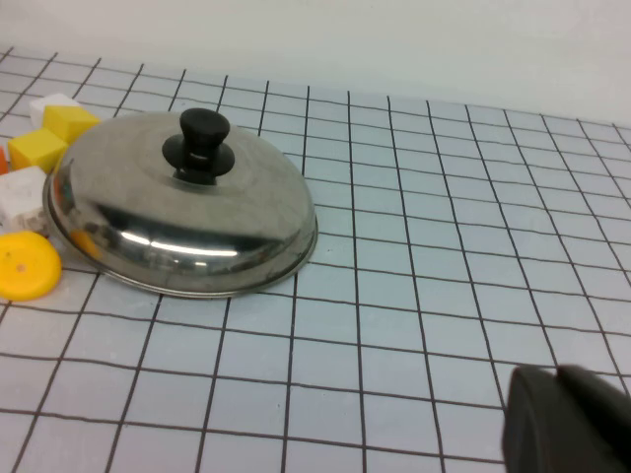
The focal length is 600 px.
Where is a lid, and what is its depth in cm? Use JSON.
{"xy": [182, 203], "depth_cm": 43.2}
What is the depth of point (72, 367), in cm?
38.4
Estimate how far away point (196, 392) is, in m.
0.384
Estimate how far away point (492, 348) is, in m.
0.456
